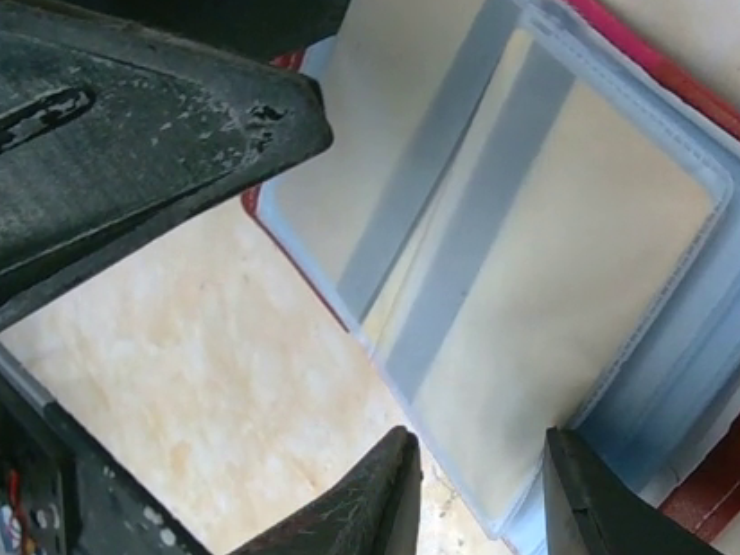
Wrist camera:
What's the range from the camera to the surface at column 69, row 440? 42.1 cm.
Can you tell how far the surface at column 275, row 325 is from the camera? 24.8 cm.
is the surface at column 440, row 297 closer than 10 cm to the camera No.
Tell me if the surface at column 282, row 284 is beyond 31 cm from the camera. No.
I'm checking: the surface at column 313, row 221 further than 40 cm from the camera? No.
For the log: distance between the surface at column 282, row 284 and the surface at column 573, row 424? 12.0 cm.
